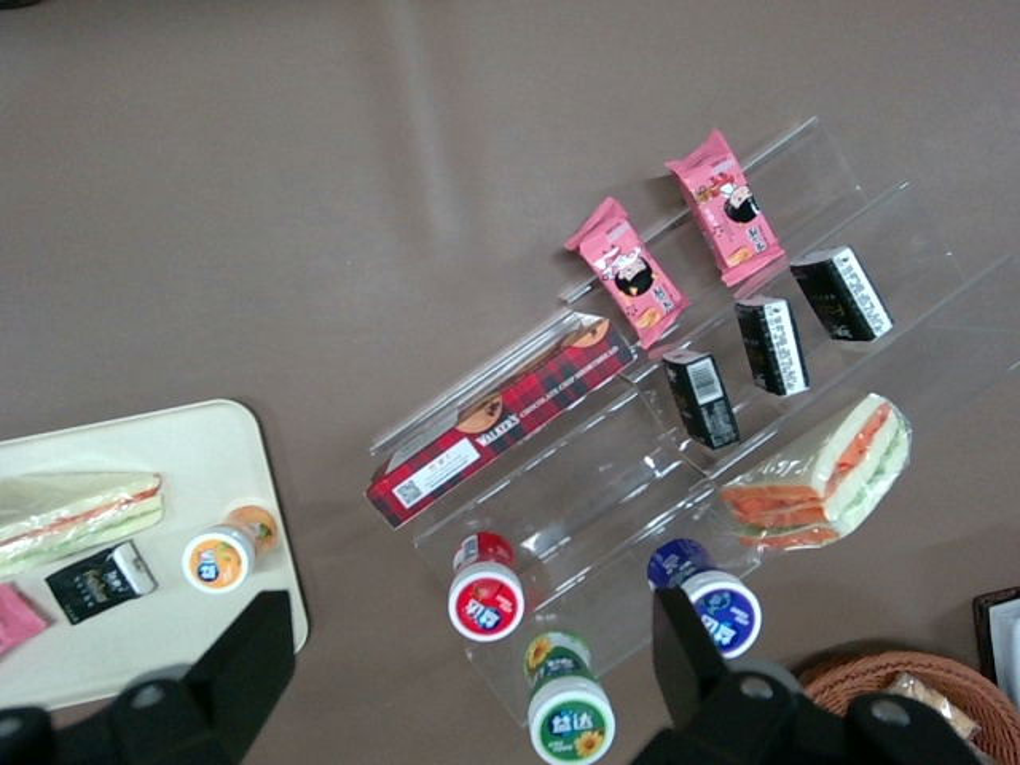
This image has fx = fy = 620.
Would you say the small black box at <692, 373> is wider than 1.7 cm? yes
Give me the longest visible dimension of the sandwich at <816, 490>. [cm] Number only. 14.4
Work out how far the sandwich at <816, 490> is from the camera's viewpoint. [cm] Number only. 36.0
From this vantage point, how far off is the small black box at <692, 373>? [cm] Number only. 45.8
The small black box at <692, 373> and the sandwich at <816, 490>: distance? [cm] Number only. 12.9
